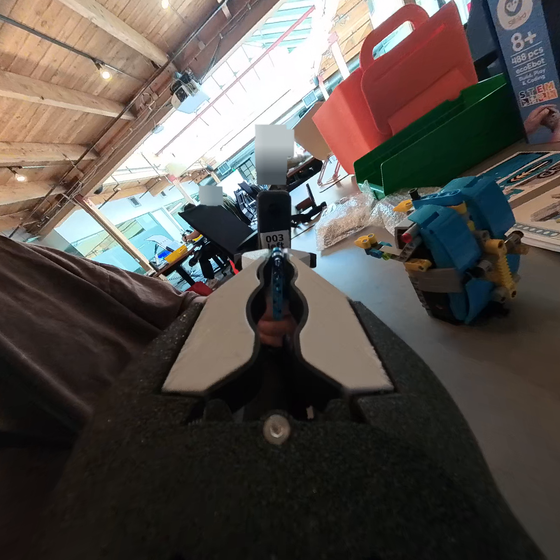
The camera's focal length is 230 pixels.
Depth of the spot at [346, 275] from the viewer in centimeters? 40.4
Depth of the spot at [133, 370] from the viewer in centimeters? 6.8
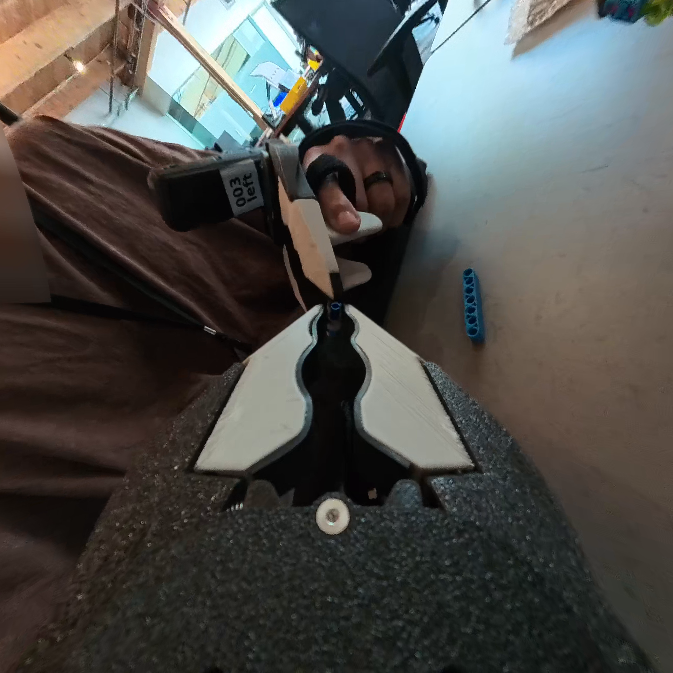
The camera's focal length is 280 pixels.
Depth of the spot at [471, 300] from the viewer in centimeters? 18.4
Depth of the spot at [516, 133] from the viewer in centimeters? 23.9
